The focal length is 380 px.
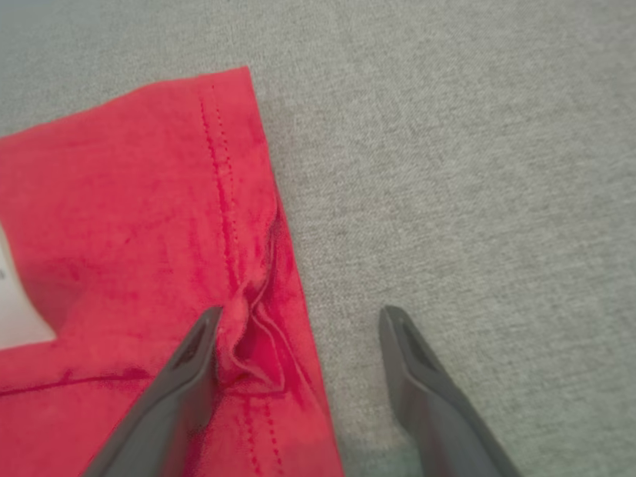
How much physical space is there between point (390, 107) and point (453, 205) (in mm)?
43

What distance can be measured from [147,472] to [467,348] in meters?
0.073

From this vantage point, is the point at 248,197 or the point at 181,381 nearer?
the point at 181,381

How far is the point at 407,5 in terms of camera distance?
164mm

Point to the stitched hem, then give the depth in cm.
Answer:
(228, 205), 11.2 cm

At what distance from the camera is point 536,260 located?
0.326ft

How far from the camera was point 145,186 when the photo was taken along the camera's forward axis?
11.6 centimetres

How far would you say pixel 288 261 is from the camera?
10.5 centimetres

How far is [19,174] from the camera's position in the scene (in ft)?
0.389

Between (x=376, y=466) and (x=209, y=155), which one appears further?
(x=209, y=155)

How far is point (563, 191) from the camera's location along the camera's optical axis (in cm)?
10.9

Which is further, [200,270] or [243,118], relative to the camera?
[243,118]

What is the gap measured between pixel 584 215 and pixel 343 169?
0.219ft

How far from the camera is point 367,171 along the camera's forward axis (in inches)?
4.72

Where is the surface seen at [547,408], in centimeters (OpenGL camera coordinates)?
(5.1, -3.7, -8.2)

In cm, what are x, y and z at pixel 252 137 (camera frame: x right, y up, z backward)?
(-2.1, 3.1, -12.2)

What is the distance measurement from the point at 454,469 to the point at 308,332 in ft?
0.147

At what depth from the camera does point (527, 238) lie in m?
0.103
